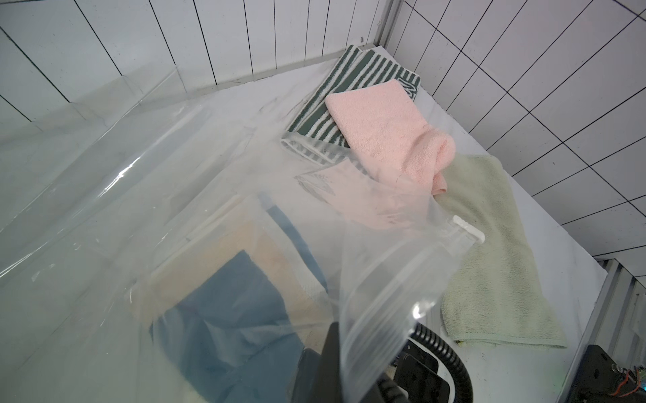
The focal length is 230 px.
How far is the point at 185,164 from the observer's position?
0.340m

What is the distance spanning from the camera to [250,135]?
1.273 ft

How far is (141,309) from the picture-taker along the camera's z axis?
25.6cm

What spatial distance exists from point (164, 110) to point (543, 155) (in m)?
0.711

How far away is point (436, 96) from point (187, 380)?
0.688m

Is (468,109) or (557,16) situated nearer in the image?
(557,16)

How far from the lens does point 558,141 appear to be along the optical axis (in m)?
0.430

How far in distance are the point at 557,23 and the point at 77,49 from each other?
710 mm

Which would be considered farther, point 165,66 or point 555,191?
point 555,191

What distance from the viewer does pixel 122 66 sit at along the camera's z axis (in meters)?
0.331

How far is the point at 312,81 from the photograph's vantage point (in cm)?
48.0

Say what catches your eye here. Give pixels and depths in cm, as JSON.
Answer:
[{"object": "pale green towel", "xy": [497, 261], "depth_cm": 37.4}, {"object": "folded pink towel", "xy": [384, 133], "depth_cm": 41.8}, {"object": "green-and-white striped towel", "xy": [315, 115], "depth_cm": 41.9}]

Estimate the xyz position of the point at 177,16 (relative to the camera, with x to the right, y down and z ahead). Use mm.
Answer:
(-225, -254, 331)

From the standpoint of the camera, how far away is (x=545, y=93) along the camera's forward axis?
41.7cm

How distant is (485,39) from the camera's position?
0.455m

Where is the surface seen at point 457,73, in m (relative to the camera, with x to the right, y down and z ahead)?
(0.291, -0.277, 0.519)

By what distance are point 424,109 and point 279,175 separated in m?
0.380

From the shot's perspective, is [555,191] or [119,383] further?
[555,191]
